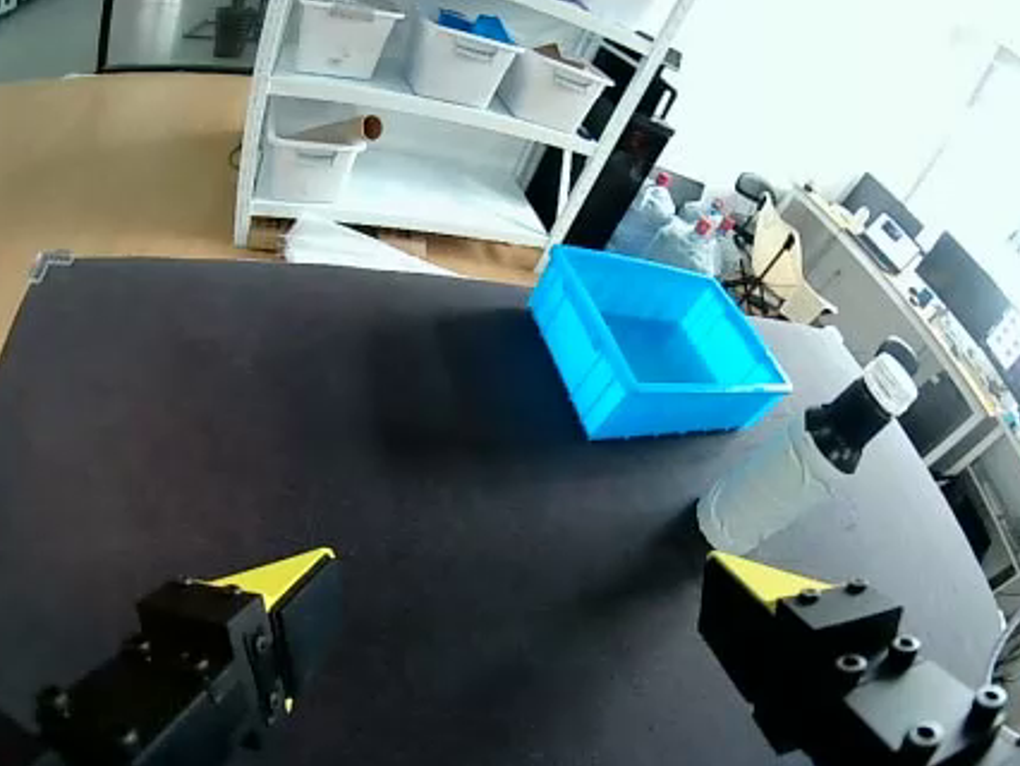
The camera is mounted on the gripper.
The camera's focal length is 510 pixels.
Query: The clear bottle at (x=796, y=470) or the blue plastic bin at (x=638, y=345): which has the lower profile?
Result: The blue plastic bin.
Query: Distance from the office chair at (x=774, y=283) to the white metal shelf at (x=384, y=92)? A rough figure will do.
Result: About 60 inches.
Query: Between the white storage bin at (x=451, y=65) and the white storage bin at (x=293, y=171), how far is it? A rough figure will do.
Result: About 21 inches.
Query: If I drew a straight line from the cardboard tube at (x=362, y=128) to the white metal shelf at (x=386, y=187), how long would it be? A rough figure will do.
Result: About 12 inches.
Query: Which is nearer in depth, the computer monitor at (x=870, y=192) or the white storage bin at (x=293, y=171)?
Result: The white storage bin.
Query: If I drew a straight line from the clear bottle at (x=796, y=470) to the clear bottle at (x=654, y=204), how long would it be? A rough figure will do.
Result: About 70 inches.
